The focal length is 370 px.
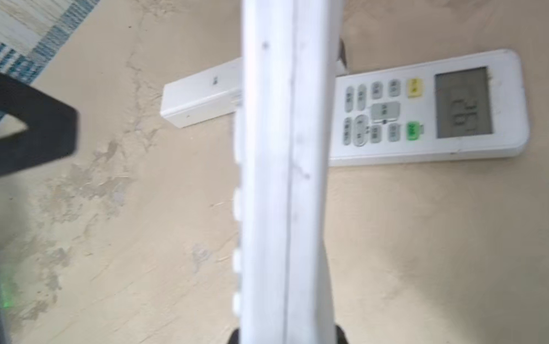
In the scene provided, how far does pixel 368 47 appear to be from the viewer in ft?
0.83

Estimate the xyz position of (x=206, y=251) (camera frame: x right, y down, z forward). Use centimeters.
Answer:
(-4.7, 5.0, 26.5)

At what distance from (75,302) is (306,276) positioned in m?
0.31

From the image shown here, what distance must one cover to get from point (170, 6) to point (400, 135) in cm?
29.9

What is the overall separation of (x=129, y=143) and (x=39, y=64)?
33.3 cm

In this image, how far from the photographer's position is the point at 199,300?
0.835ft

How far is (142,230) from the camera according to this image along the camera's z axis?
0.987 ft

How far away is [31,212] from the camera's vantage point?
1.255 feet

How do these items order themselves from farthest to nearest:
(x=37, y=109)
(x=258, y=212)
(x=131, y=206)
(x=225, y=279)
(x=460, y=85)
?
(x=131, y=206), (x=225, y=279), (x=460, y=85), (x=37, y=109), (x=258, y=212)

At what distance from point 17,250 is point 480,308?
1.290 feet

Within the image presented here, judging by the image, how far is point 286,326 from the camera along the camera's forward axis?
65mm

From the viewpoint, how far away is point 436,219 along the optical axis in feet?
0.66

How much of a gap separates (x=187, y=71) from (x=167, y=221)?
0.431 feet

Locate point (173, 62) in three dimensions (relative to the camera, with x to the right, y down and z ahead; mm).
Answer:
(-97, -99, 356)

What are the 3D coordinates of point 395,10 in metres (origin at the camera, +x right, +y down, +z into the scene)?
(0.085, -0.107, 0.253)

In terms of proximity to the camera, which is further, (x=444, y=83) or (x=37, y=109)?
(x=444, y=83)

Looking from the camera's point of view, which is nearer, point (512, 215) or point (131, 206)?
point (512, 215)

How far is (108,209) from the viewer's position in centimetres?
33.0

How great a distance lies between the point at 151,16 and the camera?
403 millimetres

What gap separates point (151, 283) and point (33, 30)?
1.467 feet

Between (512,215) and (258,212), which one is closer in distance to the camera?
(258,212)

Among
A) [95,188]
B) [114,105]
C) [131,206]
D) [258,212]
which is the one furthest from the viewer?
[114,105]

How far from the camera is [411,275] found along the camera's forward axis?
7.75 inches
